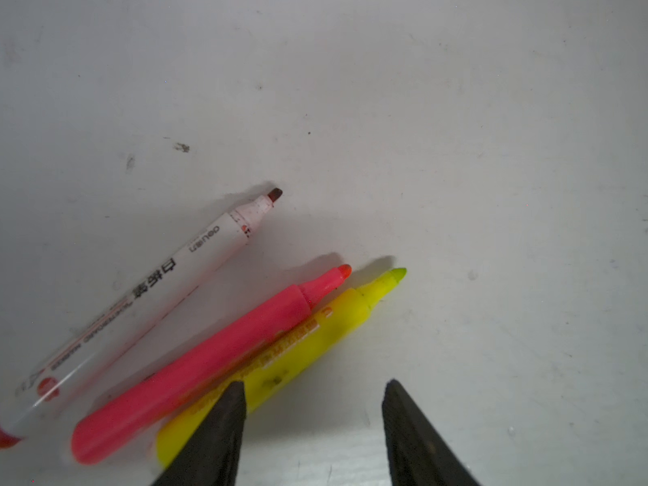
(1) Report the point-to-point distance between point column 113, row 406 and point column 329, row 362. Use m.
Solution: About 0.085 m.
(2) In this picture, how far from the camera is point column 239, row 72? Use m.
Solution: About 0.140 m.
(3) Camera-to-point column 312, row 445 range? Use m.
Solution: About 0.119 m.
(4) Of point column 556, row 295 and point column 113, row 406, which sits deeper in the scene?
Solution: Point column 556, row 295.
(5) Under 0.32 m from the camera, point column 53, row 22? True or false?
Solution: True.
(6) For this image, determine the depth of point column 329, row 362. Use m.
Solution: About 0.126 m.
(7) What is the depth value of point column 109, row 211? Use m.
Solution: About 0.117 m.
